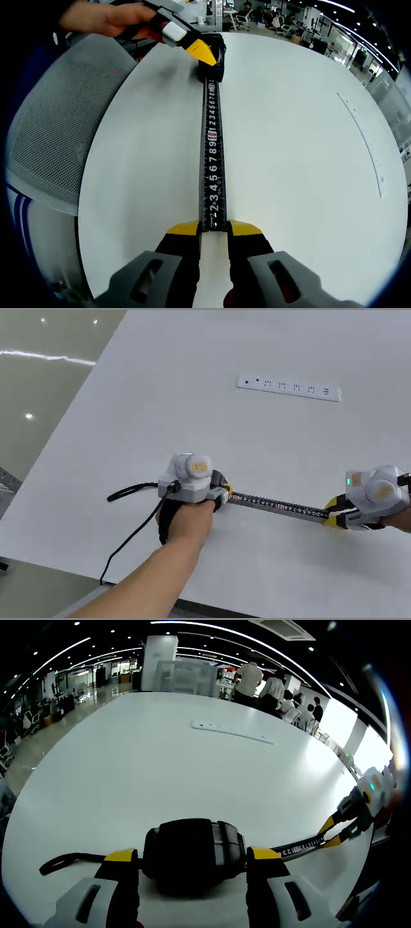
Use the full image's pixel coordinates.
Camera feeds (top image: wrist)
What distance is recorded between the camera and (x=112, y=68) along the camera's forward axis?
23.7 centimetres

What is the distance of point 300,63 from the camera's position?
0.910ft

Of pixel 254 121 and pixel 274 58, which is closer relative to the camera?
pixel 254 121

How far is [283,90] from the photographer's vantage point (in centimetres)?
20.8

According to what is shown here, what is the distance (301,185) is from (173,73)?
0.302m

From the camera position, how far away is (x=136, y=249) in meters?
0.113

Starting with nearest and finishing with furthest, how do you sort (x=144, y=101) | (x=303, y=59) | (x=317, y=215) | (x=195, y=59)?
(x=317, y=215), (x=144, y=101), (x=195, y=59), (x=303, y=59)

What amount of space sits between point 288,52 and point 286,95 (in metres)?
0.312

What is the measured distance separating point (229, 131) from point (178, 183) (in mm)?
90

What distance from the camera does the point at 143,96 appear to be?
0.216 metres

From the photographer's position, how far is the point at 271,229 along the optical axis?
119 millimetres

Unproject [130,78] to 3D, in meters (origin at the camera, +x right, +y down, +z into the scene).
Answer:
(-0.203, -0.201, 0.260)

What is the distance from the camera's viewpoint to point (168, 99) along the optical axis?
0.669 feet

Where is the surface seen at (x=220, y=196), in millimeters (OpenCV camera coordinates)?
(9, 35, 118)

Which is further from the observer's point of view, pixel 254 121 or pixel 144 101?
pixel 144 101

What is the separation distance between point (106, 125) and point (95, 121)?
6.4 centimetres

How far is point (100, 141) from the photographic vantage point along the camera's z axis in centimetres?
17.9
